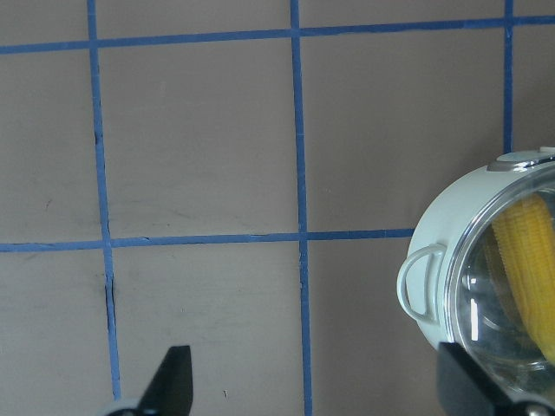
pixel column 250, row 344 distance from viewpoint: 49.4 cm
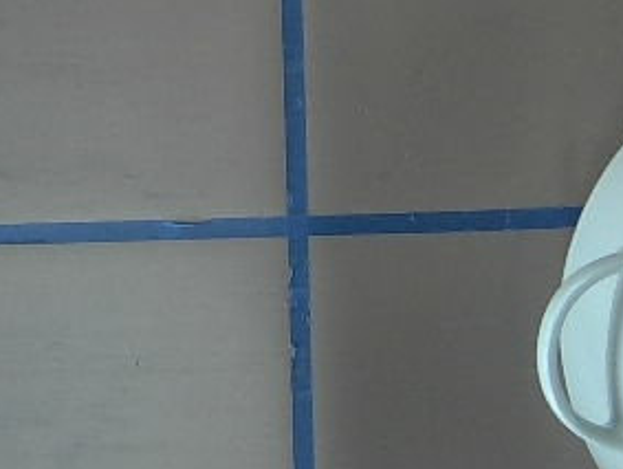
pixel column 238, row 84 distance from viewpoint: 47.3 cm
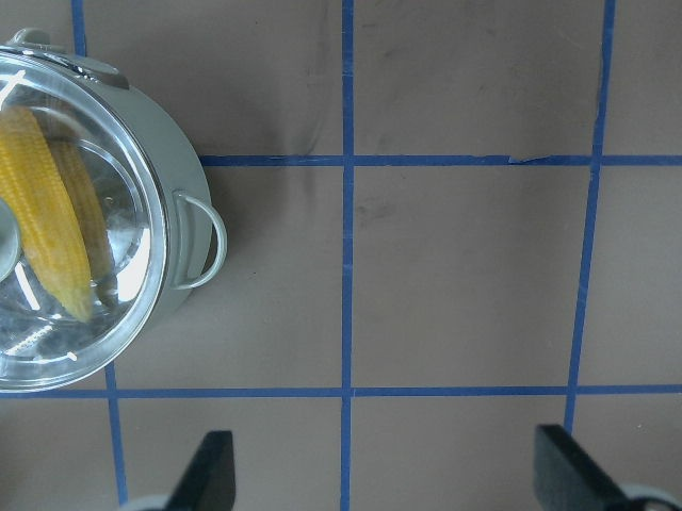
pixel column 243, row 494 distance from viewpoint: 54.0 cm
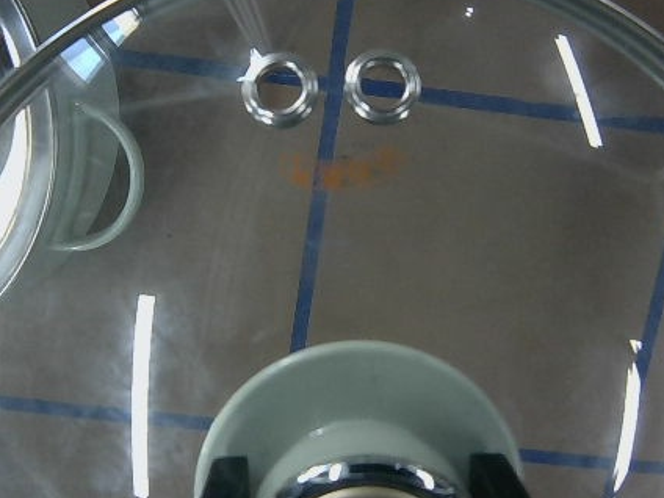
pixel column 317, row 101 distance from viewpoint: 35.3 cm
